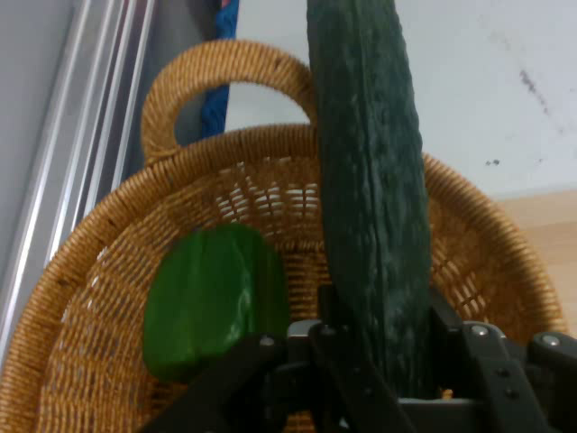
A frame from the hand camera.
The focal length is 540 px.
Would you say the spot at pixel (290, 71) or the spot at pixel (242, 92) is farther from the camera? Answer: The spot at pixel (242, 92)
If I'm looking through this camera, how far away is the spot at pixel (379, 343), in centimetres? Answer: 14.5 cm
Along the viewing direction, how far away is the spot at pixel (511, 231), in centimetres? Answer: 24.1 cm
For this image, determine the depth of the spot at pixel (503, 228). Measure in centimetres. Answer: 24.4 cm
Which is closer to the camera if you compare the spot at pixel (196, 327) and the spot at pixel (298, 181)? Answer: The spot at pixel (196, 327)
